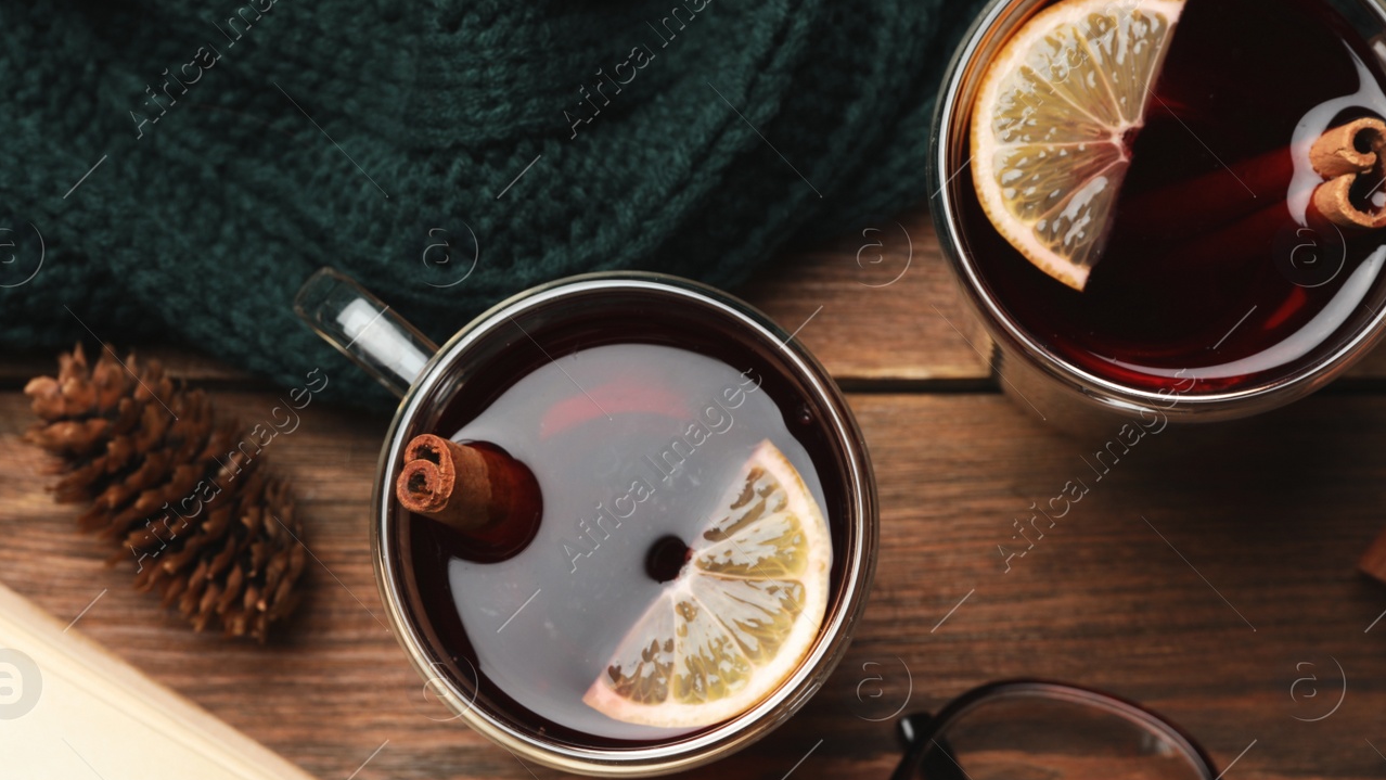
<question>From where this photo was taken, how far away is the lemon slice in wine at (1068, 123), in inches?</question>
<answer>11.0</answer>
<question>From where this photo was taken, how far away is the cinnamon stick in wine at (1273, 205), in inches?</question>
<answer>10.8</answer>
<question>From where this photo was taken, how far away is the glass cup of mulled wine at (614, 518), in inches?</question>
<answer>11.0</answer>
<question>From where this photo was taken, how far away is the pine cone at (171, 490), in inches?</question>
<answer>11.5</answer>
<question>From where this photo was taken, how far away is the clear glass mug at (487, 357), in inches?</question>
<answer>11.0</answer>
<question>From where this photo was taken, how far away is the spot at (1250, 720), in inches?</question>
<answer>12.1</answer>
